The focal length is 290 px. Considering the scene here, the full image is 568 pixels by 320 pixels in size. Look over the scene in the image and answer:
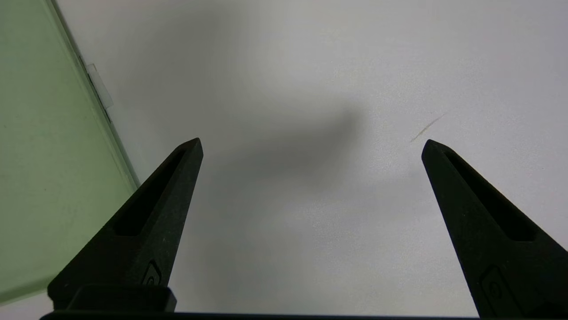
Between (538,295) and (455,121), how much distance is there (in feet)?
0.48

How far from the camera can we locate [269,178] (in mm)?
203

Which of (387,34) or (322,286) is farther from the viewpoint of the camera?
(322,286)

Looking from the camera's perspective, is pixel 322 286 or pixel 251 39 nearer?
pixel 251 39

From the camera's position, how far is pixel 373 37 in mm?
181

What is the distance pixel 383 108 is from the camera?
7.40 inches

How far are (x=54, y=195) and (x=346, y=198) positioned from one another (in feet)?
0.72

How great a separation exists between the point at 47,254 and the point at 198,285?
12.3 cm

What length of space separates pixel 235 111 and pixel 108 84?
0.303 ft

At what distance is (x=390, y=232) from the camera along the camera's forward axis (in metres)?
0.20

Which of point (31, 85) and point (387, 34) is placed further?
point (31, 85)

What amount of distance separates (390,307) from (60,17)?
0.31 meters

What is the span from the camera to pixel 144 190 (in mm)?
84

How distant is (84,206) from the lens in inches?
8.52

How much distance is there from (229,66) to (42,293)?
23.9 cm

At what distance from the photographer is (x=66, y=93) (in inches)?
7.96

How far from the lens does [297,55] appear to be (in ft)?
0.61

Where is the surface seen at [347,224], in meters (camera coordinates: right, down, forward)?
(0.043, 0.044, 0.204)

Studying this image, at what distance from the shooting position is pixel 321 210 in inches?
8.01

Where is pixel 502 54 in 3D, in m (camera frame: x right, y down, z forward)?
(0.134, -0.067, 0.176)

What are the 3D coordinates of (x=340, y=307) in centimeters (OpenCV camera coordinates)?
(4.1, 11.0, 21.5)
